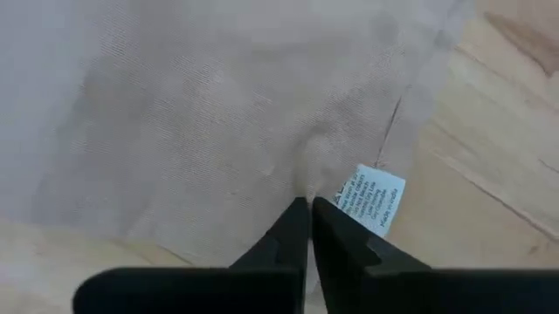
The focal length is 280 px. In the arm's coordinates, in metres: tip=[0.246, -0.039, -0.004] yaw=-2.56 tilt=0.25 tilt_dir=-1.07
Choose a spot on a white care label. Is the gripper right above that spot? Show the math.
White care label: at (371, 200)
Going straight down, the gripper lands at: (306, 203)
Offset right in the picture ≈ 0.027 m
Offset up in the picture ≈ 0.000 m
Picture right, in the arm's axes = (cos(yaw), sin(yaw)) = (cos(-2.56), sin(-2.56)) = (-0.836, -0.549)
Picture up, in the arm's axes = (-sin(yaw), cos(yaw)) = (0.549, -0.836)
Move = offset right × picture right + offset up × picture up = 0.027 × (-0.836, -0.549) + 0.000 × (0.549, -0.836) = (-0.023, -0.015) m
New position = tip + move = (0.246, -0.039) + (-0.023, -0.015) = (0.223, -0.054) m
Distance to move = √((-0.023)² + (-0.015)²) = 0.027 m
Lined up (within 0.02 m)? 0.027 ≥ 0.02, so no
